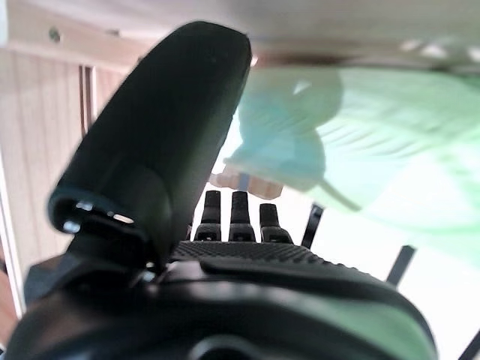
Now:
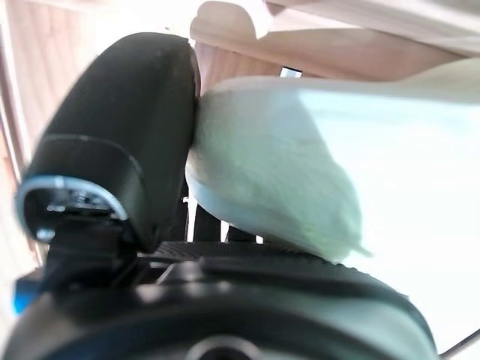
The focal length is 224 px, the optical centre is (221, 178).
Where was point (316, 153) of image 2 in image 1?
[258, 129]
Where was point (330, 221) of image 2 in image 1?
[269, 169]
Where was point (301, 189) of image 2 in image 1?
[250, 149]
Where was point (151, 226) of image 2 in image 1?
on the gripper
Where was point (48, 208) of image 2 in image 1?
on the gripper
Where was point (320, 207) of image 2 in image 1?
[262, 160]
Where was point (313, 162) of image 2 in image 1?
[256, 134]
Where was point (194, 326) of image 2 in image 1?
on the gripper
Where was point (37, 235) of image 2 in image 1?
on the gripper
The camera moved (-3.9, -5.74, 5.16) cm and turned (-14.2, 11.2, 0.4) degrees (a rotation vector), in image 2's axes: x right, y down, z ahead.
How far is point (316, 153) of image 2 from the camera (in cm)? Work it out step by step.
Match in image 1: (258, 129)
Lens distortion: small
Without the rotation = (258, 129) rotated by (14.2, -11.2, -0.4) degrees = (214, 67)
Shift in x = 214 - 316 = -102 px
Pixels from centre = 214 - 221 = -7 px
Depth = (focal length × move right - pixels from centre × move ahead) / shift = (224 × (-3.9) - (-7) × 5.16) / (-102) = (-873.6 - (-36.12)) / (-102) = -837.48 / (-102) = 8.2 cm
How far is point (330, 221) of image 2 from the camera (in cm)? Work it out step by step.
Match in image 1: (269, 169)
Lens distortion: small
Without the rotation = (269, 169) rotated by (14.2, -11.2, -0.4) degrees = (225, 112)
Shift in y = 112 - 221 = -109 px
Pixels from centre = 112 - 178 = -66 px
Depth = (focal length × move down - pixels from centre × move ahead) / shift = (224 × (-5.74) - (-66) × 5.16) / (-109) = (-1285.76 - (-340.56)) / (-109) = -945.2 / (-109) = 8.7 cm
